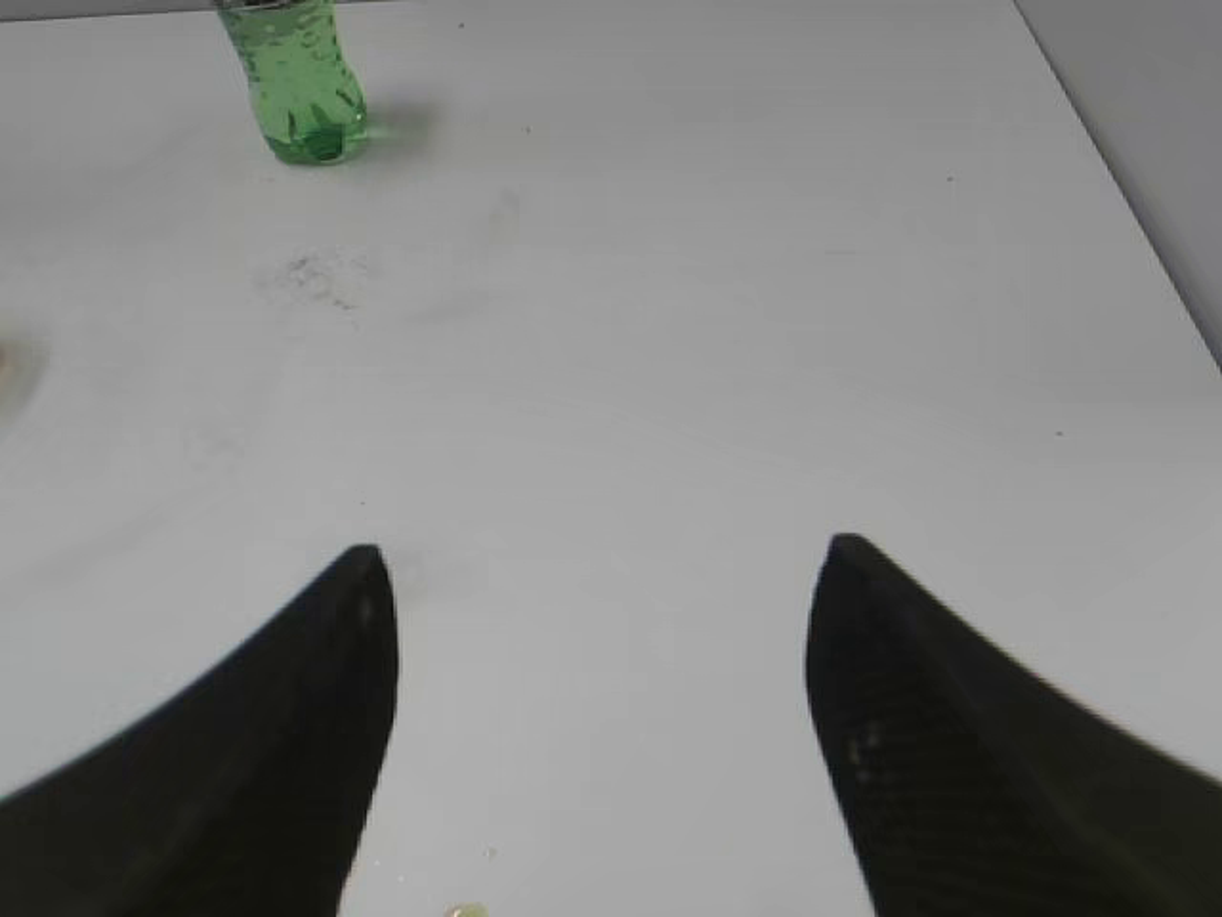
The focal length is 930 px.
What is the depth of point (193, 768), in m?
0.070
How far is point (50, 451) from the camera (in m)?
0.417
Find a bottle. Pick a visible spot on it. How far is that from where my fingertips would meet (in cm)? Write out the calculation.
Where the fingertips would meet: at (606, 620), depth ≈ 12.1 cm
Bottle: at (308, 100), depth ≈ 50.6 cm
Forward = object depth − fingertip depth = 50.6 − 12.1 = 38.5 cm
Right of the fingertips ≈ -16.3 cm
Down from the fingertips ≈ -19.9 cm
Total distance = √(forward² + right² + down²) = √(38.5² + (-16.3)² + (-19.9)²) = 46.3 cm
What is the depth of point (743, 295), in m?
0.464
